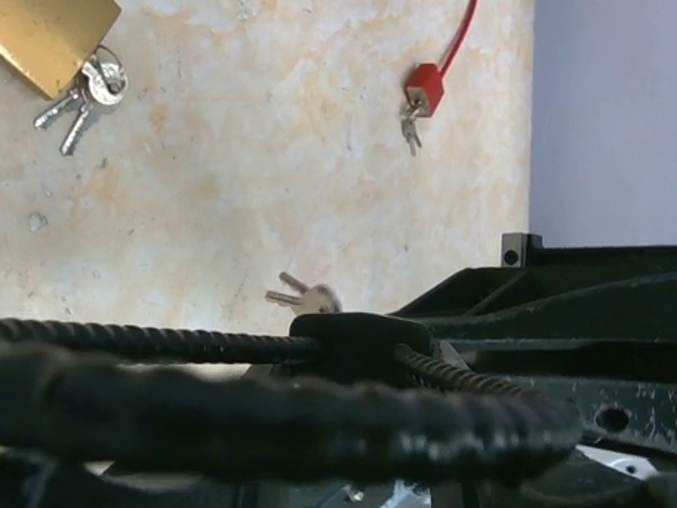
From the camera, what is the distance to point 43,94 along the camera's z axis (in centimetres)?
25.8

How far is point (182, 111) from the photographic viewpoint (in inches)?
12.82

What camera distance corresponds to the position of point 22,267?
269mm

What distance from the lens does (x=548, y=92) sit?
71.8 cm

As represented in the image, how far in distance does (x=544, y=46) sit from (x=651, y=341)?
0.64 meters

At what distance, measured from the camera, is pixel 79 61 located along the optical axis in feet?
0.86

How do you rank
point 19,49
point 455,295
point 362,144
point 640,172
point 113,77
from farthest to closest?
point 640,172 → point 362,144 → point 113,77 → point 19,49 → point 455,295

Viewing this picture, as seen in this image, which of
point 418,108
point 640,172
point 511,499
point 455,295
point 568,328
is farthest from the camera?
point 640,172

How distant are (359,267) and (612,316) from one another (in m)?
0.31

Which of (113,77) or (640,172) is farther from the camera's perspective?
(640,172)

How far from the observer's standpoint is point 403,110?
1.608ft

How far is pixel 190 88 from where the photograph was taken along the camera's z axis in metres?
0.33

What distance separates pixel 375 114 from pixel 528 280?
287 millimetres

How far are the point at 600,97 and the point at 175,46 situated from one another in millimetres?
546

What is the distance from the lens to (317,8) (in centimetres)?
39.8

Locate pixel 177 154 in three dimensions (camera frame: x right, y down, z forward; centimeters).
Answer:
(-8.9, -5.5, 32.6)

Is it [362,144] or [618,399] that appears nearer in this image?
[618,399]

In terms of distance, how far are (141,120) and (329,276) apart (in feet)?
0.60

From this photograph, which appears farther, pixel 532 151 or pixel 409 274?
pixel 532 151

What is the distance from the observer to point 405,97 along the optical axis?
48.8 centimetres

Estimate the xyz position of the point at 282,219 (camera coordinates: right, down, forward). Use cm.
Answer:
(-3.8, -2.3, 39.4)

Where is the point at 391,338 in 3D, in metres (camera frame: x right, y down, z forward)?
(0.013, 0.020, 0.139)

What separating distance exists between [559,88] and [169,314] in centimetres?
57.8
